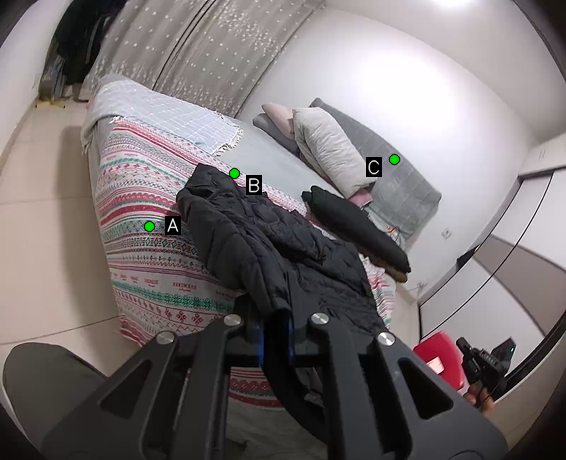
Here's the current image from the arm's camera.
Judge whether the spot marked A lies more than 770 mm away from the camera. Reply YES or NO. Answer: NO.
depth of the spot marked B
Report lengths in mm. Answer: 780 mm.
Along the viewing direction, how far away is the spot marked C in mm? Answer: 2028 mm.
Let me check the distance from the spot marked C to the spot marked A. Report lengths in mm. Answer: 2359 mm.
